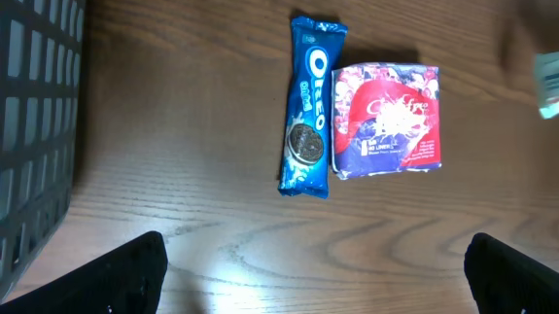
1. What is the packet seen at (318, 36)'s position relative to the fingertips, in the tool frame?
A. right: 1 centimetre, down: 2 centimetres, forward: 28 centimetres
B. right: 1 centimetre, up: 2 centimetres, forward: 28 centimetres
B. right: 1 centimetre, up: 2 centimetres, forward: 28 centimetres
